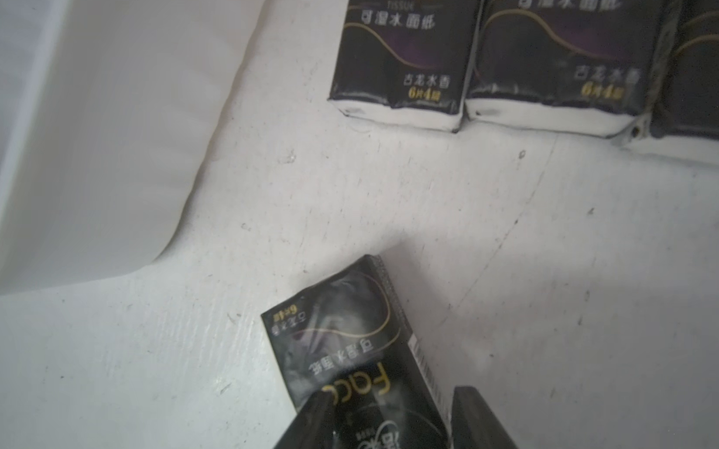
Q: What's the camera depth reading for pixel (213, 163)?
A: 14.0 cm or so.
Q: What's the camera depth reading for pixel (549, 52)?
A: 7.7 cm or so.
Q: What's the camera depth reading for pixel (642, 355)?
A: 8.6 cm or so.
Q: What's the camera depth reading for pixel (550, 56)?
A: 7.7 cm or so.
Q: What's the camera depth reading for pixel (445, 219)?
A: 10.6 cm or so.
